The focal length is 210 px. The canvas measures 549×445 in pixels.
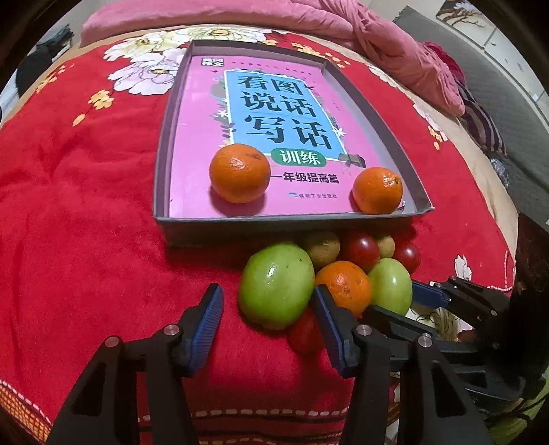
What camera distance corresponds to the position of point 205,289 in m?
0.116

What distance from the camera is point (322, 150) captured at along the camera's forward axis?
0.193 metres

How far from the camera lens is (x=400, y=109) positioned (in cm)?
32.6

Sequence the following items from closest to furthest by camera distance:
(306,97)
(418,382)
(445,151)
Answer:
1. (418,382)
2. (306,97)
3. (445,151)

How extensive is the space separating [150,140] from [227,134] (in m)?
0.068

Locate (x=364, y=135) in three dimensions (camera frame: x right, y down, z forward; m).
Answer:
(0.113, -0.111, 0.236)

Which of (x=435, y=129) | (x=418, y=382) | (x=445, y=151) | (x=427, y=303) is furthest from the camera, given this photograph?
(x=435, y=129)

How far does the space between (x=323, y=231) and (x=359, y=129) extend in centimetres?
18.0

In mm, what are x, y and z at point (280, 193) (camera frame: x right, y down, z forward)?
(4, -21, 156)

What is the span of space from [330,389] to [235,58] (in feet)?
1.320

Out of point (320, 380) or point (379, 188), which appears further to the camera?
point (379, 188)

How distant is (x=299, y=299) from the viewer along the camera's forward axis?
107 millimetres

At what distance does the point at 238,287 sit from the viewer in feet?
0.404

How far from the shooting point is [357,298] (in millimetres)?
121

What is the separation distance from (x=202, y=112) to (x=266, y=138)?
6.9 centimetres

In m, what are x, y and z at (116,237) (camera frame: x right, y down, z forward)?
(-0.102, 0.008, 0.110)

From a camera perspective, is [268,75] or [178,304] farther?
[268,75]

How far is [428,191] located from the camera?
0.230 m

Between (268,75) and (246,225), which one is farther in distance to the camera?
(268,75)

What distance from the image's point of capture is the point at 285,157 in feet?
0.572

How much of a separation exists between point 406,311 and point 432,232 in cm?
11.4

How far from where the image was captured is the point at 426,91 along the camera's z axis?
511 mm
